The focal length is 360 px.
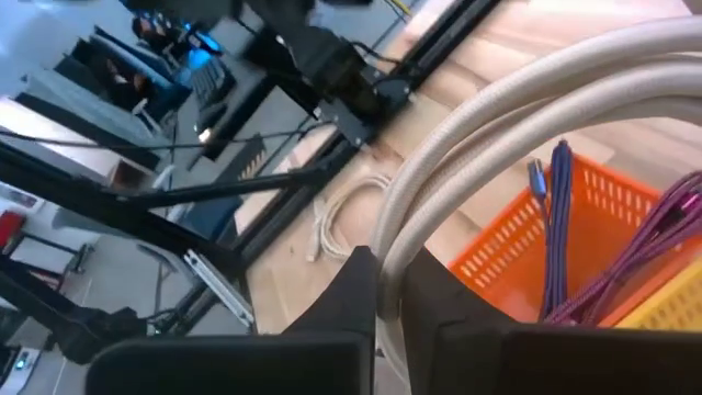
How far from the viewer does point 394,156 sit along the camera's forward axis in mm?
525

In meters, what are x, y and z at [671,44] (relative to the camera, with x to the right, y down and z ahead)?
(0.066, -0.032, 0.072)

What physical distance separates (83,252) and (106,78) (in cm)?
236.8

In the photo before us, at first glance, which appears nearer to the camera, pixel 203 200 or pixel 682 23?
pixel 682 23

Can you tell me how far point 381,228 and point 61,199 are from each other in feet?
1.711

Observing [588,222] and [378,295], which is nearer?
[378,295]

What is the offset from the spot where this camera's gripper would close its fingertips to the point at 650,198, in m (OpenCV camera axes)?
(0.196, -0.020, 0.131)

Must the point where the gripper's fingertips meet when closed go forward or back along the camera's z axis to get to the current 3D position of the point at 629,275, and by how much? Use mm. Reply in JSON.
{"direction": "forward", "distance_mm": 119}

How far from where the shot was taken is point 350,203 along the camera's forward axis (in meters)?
0.539

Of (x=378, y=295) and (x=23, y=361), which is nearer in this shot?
(x=378, y=295)

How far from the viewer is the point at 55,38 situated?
4017 mm

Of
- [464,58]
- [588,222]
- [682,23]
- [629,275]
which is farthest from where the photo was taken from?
[464,58]

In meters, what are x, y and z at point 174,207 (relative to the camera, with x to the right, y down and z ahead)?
(-0.267, 0.011, 0.547)

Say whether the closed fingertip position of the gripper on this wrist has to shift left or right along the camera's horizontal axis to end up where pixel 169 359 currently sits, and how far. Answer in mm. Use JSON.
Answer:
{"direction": "left", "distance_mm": 28}

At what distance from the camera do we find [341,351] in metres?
0.034

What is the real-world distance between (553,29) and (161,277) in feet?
10.327

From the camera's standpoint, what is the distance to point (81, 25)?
402.2cm

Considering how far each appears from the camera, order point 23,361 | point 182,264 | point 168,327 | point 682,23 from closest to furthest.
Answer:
1. point 682,23
2. point 182,264
3. point 168,327
4. point 23,361

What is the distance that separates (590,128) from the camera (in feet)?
1.150

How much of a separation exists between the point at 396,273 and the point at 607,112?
0.060 m

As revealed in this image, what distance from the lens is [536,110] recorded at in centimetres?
8.0

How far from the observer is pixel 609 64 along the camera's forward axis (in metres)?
0.076

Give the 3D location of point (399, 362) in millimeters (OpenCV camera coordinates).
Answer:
(13, 42, 92)

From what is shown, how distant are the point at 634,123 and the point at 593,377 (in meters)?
0.387

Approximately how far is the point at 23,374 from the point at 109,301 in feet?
5.113

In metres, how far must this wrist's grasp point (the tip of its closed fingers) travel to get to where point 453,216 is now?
0.317

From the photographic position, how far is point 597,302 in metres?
0.235
